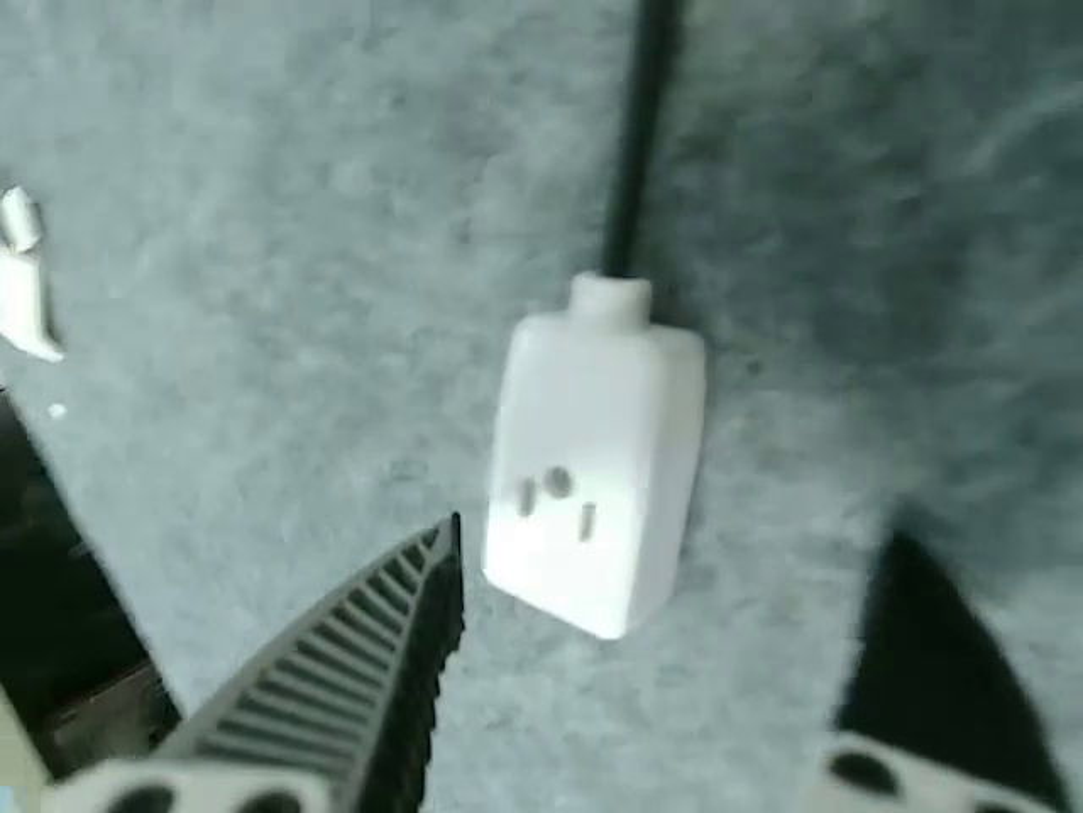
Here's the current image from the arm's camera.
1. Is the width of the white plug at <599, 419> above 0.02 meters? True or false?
true
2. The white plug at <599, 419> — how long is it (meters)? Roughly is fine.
It comes to about 0.06 meters.
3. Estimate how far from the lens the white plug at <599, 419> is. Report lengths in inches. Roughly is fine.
About 5 inches from the camera.
